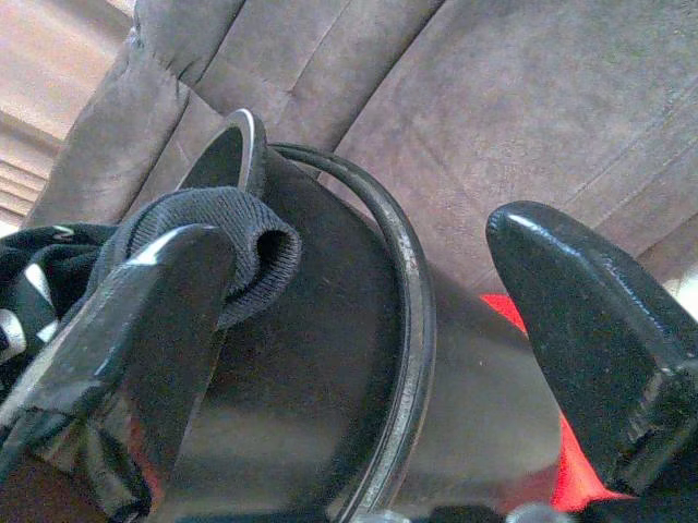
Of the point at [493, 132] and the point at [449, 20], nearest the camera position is the point at [493, 132].
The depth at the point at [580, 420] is 74 mm.
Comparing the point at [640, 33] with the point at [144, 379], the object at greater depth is the point at [640, 33].
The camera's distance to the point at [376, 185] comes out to 239 mm.
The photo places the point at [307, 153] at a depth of 254 mm.
